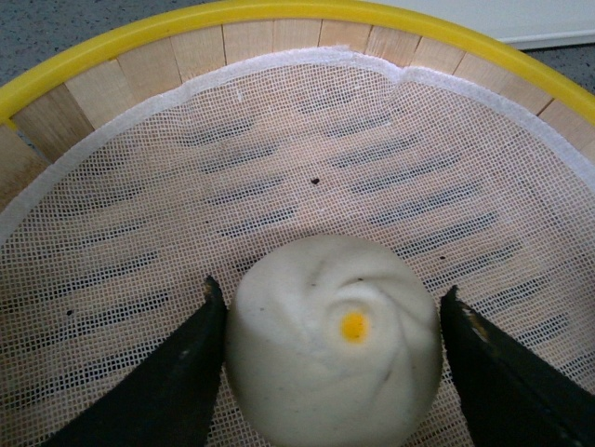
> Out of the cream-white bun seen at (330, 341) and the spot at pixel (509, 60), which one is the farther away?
the spot at pixel (509, 60)
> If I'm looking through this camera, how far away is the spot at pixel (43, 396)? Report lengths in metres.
around 0.099 metres
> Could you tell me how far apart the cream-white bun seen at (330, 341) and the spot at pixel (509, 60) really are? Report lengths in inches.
around 4.4 inches
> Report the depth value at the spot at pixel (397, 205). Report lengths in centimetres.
around 13.5 centimetres
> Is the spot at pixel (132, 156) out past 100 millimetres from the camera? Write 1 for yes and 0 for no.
1
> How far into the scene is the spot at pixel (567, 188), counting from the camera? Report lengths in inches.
around 5.0 inches
